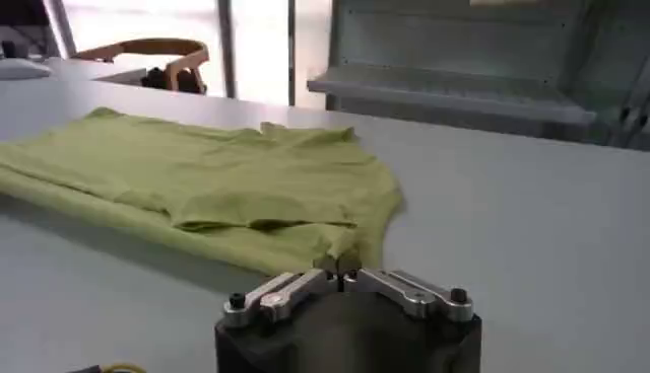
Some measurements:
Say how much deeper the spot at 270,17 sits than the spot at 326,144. The spot at 270,17 is 122.8 cm farther back.
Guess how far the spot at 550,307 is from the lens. I'd say 24.5 cm.
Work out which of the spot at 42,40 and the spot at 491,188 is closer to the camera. The spot at 491,188 is closer.
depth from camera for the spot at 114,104 It's about 63.9 cm away.
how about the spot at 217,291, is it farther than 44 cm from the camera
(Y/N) N
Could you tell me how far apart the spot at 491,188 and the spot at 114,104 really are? Looks like 67.0 cm.
